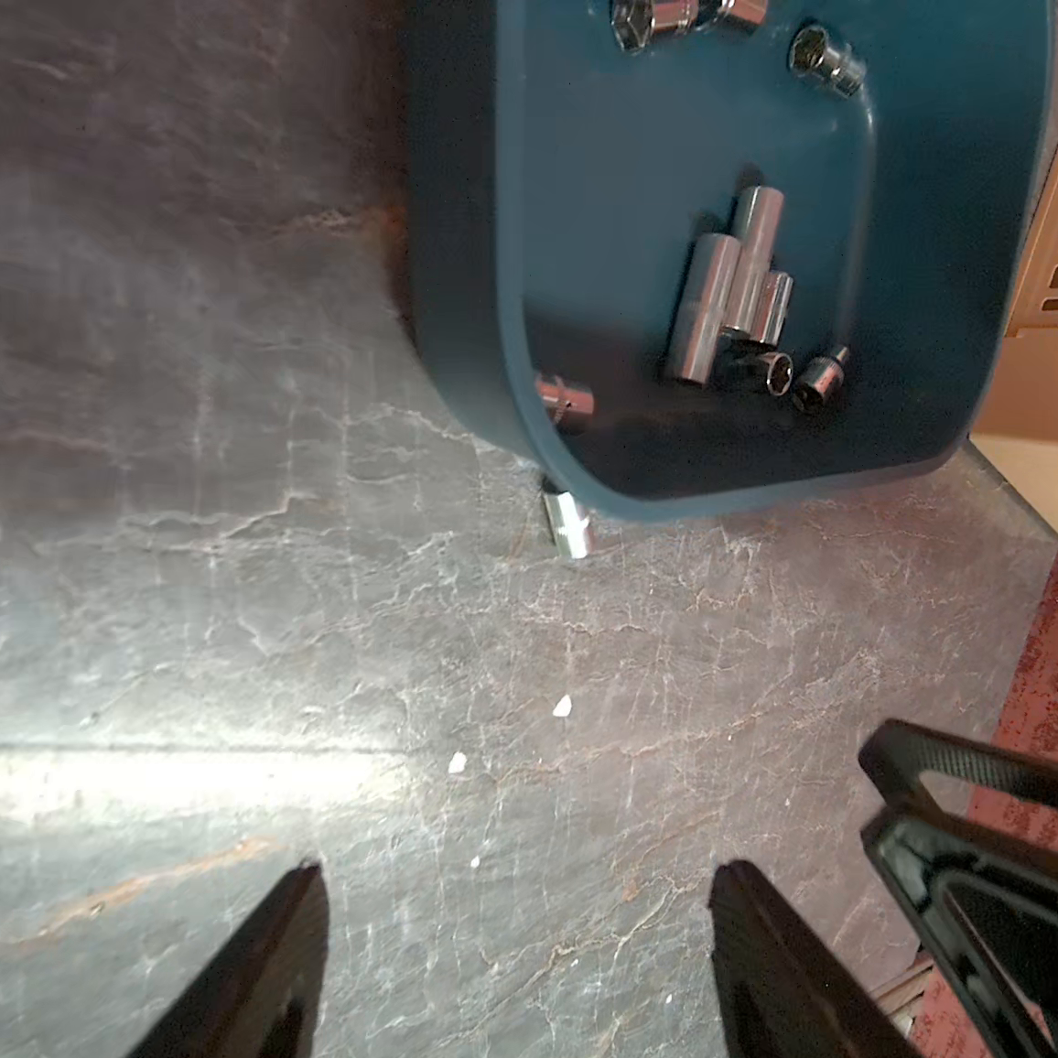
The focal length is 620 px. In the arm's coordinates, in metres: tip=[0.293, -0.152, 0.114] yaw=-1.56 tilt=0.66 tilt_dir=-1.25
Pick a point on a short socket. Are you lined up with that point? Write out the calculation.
Short socket: pixel (822, 59)
Going straight down, the gripper lands at: (302, 648)
Offset right in the image: about 0.201 m
Offset up in the image: about 0.172 m
Image right, in the arm's axes = (cos(yaw), sin(yaw)) = (cos(-1.56), sin(-1.56)) = (0.011, -1.000)
Image up, in the arm's axes = (-sin(yaw), cos(yaw)) = (1.000, 0.011)
Move = offset right * image right + offset up * image up = 0.201 * (0.011, -1.000) + 0.172 * (1.000, 0.011) = (0.174, -0.199) m
New position = tip + move = (0.293, -0.152) + (0.174, -0.199) = (0.467, -0.351) m
Length of the move = sqrt(0.174^2 + (-0.199)^2) = 0.264 m
Lined up (within 0.02 m)? 0.264 >= 0.02, so no
